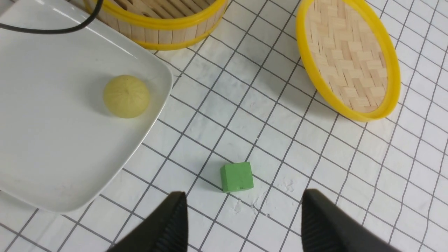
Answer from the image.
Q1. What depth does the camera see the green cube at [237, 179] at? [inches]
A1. The depth is 15.9 in.

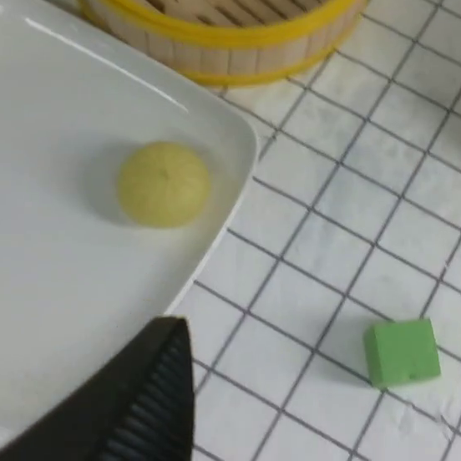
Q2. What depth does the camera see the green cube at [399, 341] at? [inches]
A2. The depth is 17.2 in.

